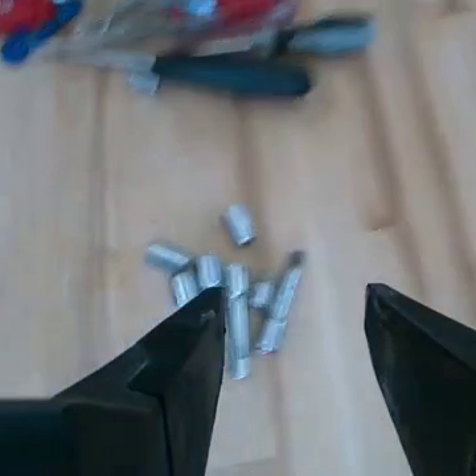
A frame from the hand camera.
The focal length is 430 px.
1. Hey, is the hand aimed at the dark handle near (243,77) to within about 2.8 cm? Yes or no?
No.
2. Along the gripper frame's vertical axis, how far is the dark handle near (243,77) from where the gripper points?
Up: 5.3 cm.
